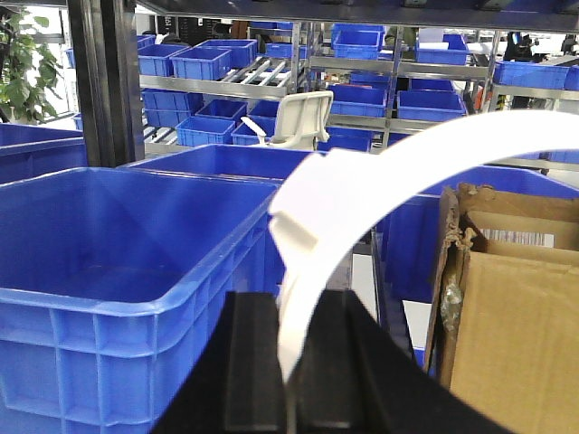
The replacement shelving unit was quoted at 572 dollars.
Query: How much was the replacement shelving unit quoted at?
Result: The replacement shelving unit was quoted at 572 dollars.
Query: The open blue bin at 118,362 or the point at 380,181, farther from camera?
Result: the open blue bin
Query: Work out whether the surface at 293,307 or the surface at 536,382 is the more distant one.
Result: the surface at 536,382
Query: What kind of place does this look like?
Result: A storage area with metal shelving
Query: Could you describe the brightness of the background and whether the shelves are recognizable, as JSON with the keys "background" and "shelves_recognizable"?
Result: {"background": "very bright white", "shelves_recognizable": true}
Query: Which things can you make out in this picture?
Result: There are blue plastic bins, metal shelves, worn brown cardboard, a curved white object in front and some green leaves.
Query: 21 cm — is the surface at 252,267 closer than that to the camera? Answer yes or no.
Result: no
